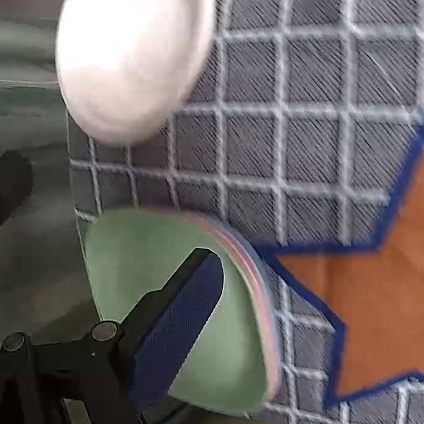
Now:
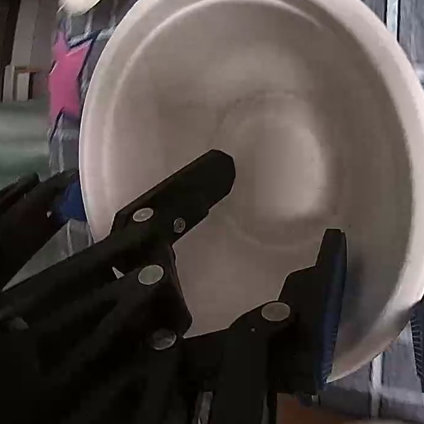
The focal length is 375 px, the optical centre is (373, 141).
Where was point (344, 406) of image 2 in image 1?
hidden
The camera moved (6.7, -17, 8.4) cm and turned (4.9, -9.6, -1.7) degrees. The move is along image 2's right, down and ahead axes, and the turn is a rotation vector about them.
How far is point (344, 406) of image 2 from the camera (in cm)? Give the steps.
In image 1: hidden, so can't triangulate
Depth: about 18.2 cm
